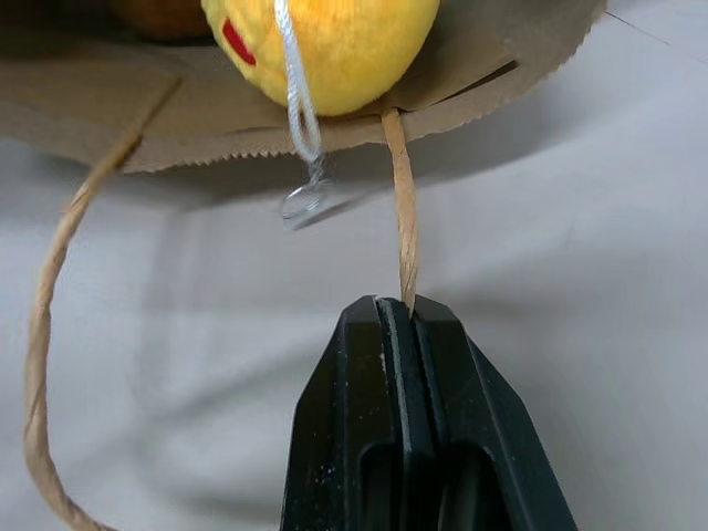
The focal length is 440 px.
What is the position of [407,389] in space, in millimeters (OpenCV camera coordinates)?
(9, 18, 65)

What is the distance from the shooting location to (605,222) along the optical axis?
5.22 inches

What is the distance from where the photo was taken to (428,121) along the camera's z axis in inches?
4.91

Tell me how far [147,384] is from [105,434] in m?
0.014

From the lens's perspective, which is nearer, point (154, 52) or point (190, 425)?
point (190, 425)

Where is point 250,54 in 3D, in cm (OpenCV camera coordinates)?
(-2.5, -5.4, 11.1)

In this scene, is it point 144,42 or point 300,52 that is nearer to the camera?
point 300,52

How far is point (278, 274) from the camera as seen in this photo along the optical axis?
0.427ft

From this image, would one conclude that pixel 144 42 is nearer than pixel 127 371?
No

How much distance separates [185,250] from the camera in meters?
0.135

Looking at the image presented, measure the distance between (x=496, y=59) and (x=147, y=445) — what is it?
0.461 ft

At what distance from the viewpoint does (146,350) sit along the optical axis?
0.118 meters

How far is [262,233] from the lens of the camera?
5.40 inches

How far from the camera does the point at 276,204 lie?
0.142m

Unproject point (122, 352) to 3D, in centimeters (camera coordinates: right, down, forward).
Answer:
(-6.1, 2.4, 11.7)

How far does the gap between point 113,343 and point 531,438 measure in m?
0.107

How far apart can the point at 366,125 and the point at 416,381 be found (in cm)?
8.1

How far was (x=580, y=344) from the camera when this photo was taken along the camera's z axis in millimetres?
113

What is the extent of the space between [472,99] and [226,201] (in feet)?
0.270

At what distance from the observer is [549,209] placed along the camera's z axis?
0.136 metres

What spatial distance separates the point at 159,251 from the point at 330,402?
9.3 cm
